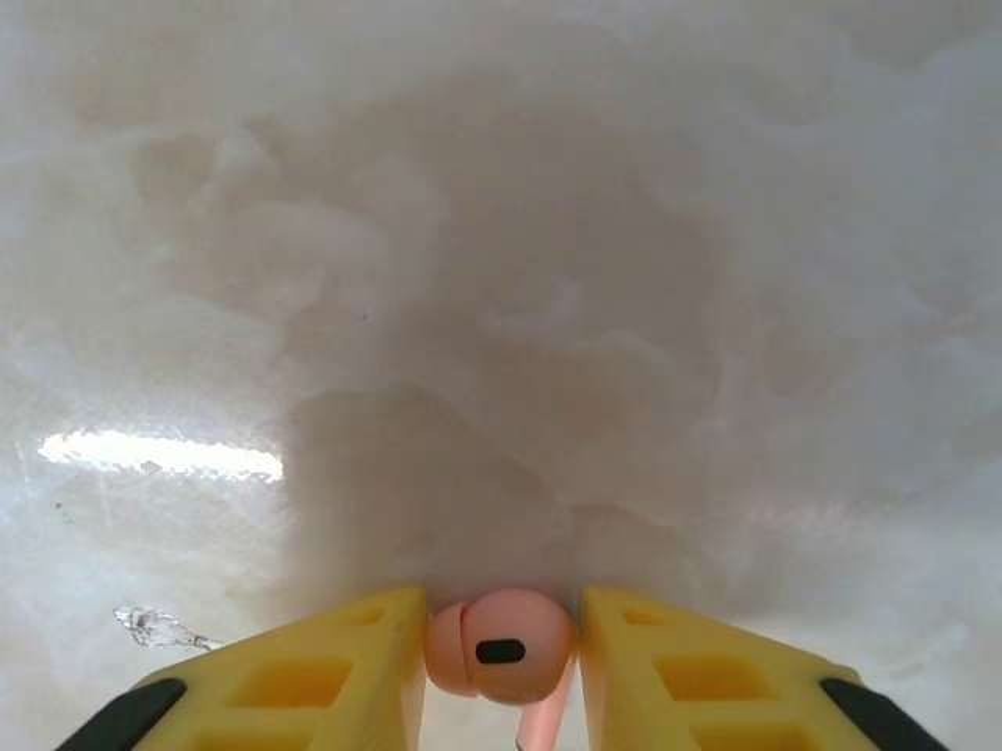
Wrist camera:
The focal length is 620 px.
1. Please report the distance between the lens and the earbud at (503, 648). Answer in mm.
About 83 mm.
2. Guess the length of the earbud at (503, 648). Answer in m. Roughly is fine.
About 0.02 m.
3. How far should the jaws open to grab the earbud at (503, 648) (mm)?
About 14 mm.
